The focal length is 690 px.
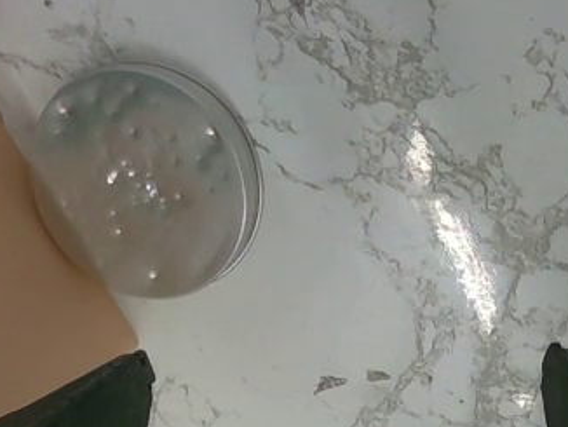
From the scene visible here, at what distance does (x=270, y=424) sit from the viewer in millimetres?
277

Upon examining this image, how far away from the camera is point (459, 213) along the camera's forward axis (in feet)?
0.744

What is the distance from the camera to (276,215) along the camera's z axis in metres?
0.248

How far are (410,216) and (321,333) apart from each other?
0.058 metres

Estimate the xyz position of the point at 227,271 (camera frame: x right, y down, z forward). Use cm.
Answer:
(-2.1, 2.2, 25.7)

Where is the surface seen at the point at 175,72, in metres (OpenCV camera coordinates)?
(-0.037, -0.048, 0.244)

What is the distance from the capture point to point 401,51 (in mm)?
218

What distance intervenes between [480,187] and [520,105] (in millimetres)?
29

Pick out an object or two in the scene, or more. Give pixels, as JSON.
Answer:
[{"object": "clear round lid", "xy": [147, 180]}]

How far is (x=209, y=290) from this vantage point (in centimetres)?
26.7

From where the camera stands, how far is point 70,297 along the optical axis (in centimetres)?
26.3

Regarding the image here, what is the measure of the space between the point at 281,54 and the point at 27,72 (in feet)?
0.321

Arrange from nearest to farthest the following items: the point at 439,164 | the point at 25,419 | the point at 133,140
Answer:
the point at 25,419 < the point at 439,164 < the point at 133,140

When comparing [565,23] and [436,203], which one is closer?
[565,23]

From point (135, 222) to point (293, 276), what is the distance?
6.1 centimetres

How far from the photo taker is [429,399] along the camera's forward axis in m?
0.251

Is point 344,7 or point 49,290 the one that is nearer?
point 344,7

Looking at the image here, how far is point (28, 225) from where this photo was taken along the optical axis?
0.261 meters
